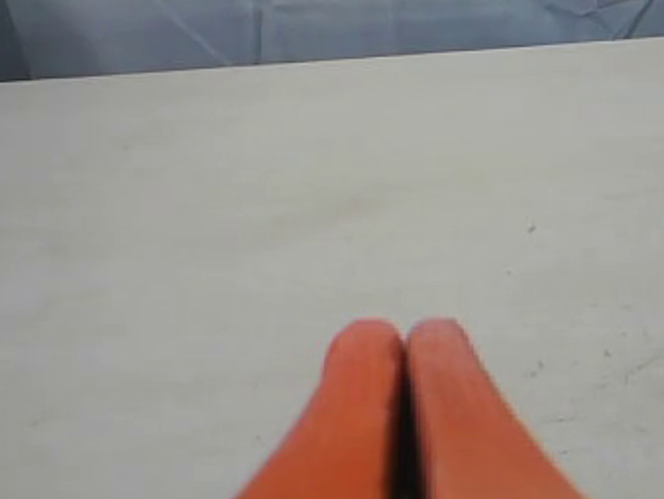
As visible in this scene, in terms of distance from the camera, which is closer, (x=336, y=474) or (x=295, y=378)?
(x=336, y=474)

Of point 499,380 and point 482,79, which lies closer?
point 499,380

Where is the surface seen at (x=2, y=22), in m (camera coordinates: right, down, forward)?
(-0.254, -0.176, 0.755)

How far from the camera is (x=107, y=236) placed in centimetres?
53.6

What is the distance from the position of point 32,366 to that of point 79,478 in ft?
0.257

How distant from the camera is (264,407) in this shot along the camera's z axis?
1.350 feet

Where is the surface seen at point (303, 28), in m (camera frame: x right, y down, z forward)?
(-0.023, -0.172, 0.743)

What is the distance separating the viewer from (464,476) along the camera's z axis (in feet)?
0.274

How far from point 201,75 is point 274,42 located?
0.074 meters

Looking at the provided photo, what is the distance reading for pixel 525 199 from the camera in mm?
520

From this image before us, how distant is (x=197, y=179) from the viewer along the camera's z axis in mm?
578

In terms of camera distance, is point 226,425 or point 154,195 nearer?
point 226,425

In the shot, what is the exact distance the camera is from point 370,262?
488 mm

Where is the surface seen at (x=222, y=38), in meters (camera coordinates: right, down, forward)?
(-0.086, -0.165, 0.751)

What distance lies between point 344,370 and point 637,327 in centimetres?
34.8

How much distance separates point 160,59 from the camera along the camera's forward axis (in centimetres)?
76.5

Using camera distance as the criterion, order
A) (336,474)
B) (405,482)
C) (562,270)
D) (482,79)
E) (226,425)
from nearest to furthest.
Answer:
(336,474) → (405,482) → (226,425) → (562,270) → (482,79)

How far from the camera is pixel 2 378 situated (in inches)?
17.60

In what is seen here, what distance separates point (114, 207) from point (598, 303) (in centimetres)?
27.7

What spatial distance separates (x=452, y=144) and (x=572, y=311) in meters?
0.173

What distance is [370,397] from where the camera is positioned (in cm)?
9.7

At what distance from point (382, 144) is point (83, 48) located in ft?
0.982

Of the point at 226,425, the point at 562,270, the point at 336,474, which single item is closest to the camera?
the point at 336,474
